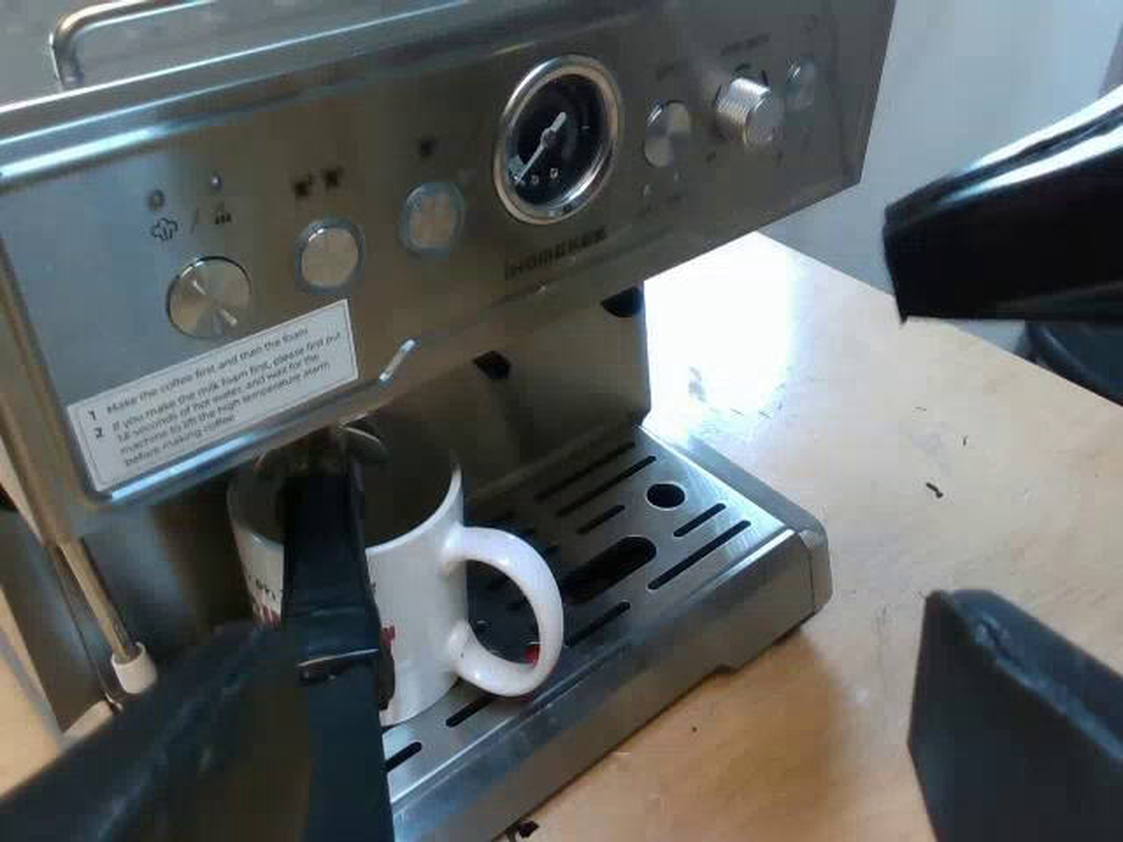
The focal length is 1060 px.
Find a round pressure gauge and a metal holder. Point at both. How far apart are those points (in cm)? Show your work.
Round pressure gauge: at (558, 127), depth ≈ 28.8 cm
Metal holder: at (679, 570), depth ≈ 47.6 cm
Gap in the image plane ≈ 15.1 cm
Depth gap = 47.6 − 28.8 = 18.8 cm
Distance = √(gap in the image plane² + depth gap²) = √(15.1² + 18.8²) = 24.1 cm
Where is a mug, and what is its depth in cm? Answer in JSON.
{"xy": [423, 544], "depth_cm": 36.0}
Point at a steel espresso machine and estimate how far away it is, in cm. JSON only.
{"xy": [411, 206], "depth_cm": 26.1}
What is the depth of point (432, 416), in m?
0.460
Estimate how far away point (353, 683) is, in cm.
25.3
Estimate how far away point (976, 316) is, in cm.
21.9
